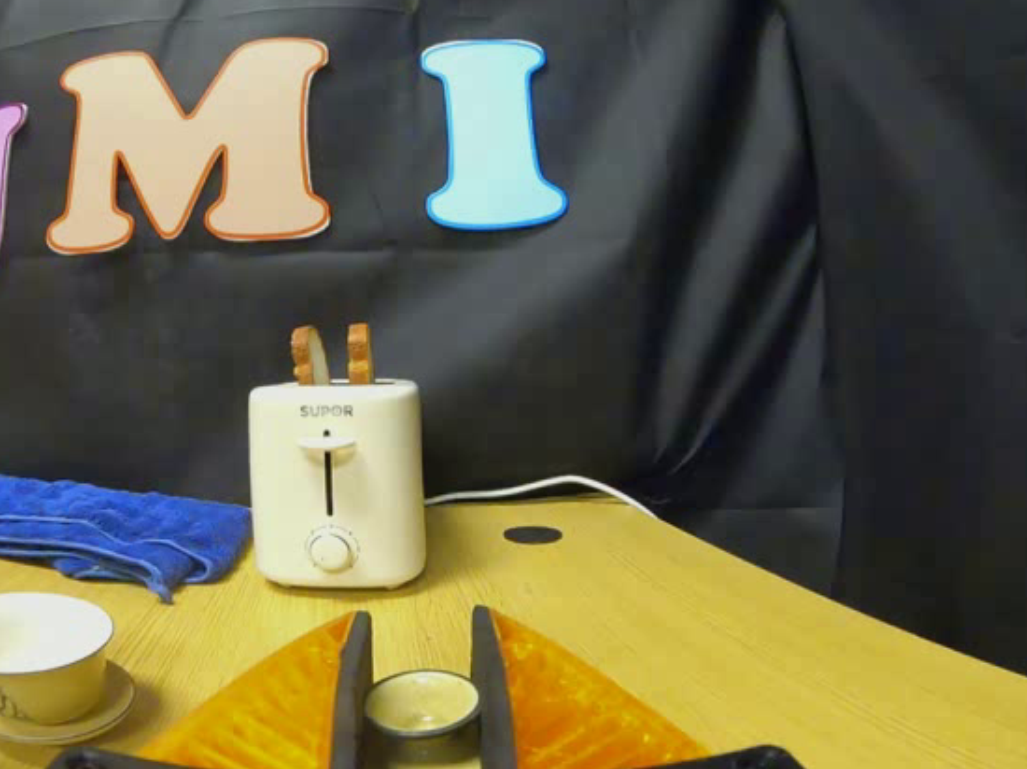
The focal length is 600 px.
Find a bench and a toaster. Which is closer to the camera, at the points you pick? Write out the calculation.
Bench: pixel (727, 680), depth ≈ 24.2 cm
Toaster: pixel (337, 480), depth ≈ 41.7 cm
Compare the depths: 24.2 < 41.7
Closer: bench
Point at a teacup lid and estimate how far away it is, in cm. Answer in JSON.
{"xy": [422, 745], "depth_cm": 9.8}
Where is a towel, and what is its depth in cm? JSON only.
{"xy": [83, 531], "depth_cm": 43.6}
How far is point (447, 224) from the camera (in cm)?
73.4
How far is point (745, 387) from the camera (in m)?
0.665
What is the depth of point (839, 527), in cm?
59.4
